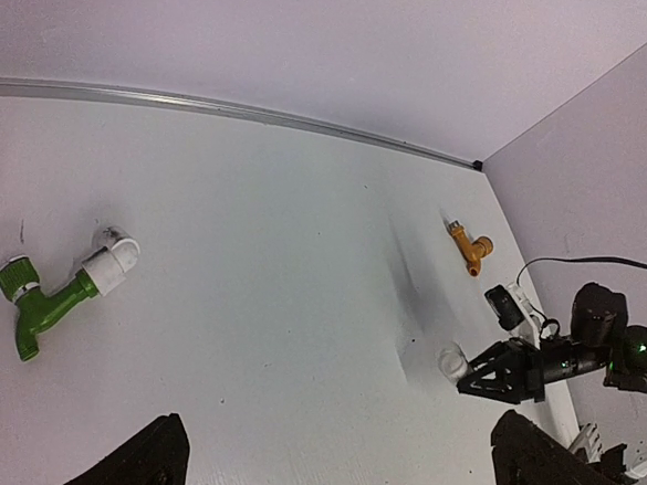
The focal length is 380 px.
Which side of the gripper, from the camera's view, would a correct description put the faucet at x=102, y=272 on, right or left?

left

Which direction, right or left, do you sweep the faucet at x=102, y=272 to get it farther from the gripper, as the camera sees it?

left

